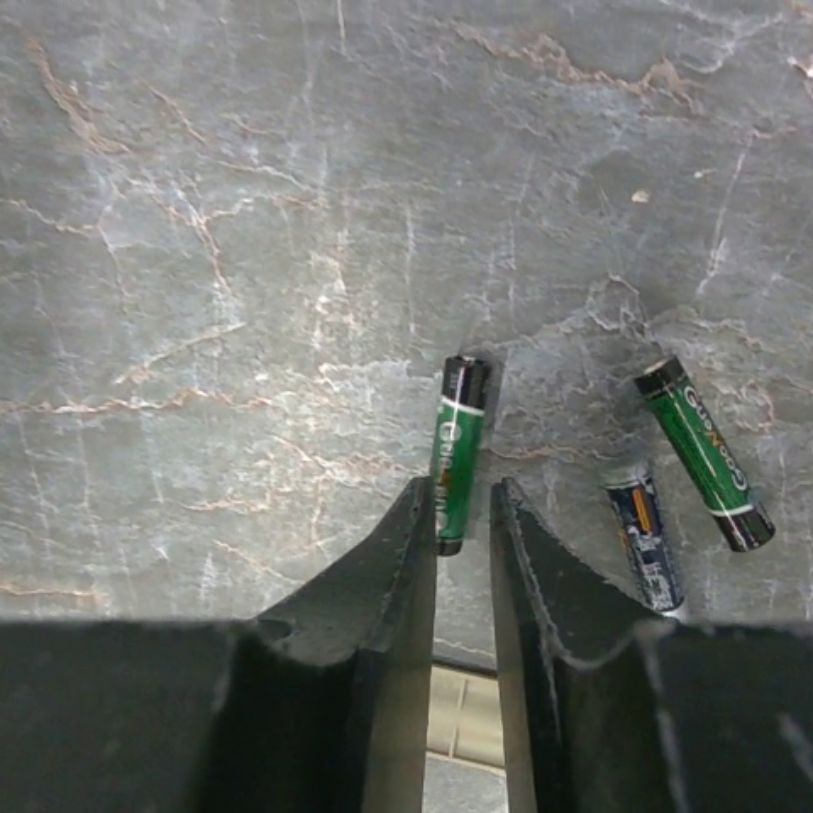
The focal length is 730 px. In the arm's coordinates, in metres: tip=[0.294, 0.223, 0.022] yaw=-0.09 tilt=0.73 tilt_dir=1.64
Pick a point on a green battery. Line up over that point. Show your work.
Green battery: pixel (666, 388)
Where the gripper would land: (467, 483)
Offset right in the picture ≈ 0.040 m
Offset up in the picture ≈ 0.022 m
Picture right, in the arm's axes = (cos(yaw), sin(yaw)) = (cos(-0.09), sin(-0.09)) = (0.996, -0.090)
Picture up, in the arm's axes = (-sin(yaw), cos(yaw)) = (0.090, 0.996)
Move = offset right · picture right + offset up · picture up = 0.040 · (0.996, -0.090) + 0.022 · (0.090, 0.996) = (0.042, 0.018) m
New position = tip + move = (0.294, 0.223) + (0.042, 0.018) = (0.336, 0.241) m
Length of the move = √(0.042² + 0.018²) = 0.046 m
Lined up before moving (within 0.02 m)? 0.046 ≥ 0.02, so no
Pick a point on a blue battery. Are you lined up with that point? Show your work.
Blue battery: pixel (625, 478)
Where the gripper would land: (467, 483)
Offset right in the picture ≈ 0.033 m
Offset up in the picture ≈ 0.003 m
Picture right, in the arm's axes = (cos(yaw), sin(yaw)) = (cos(-0.09), sin(-0.09)) = (0.996, -0.090)
Picture up, in the arm's axes = (-sin(yaw), cos(yaw)) = (0.090, 0.996)
Move = offset right · picture right + offset up · picture up = 0.033 · (0.996, -0.090) + 0.003 · (0.090, 0.996) = (0.033, 0.000) m
New position = tip + move = (0.294, 0.223) + (0.033, 0.000) = (0.327, 0.223) m
Length of the move = √(0.033² + 0.000²) = 0.033 m
Lined up (within 0.02 m)? 0.033 ≥ 0.02, so no
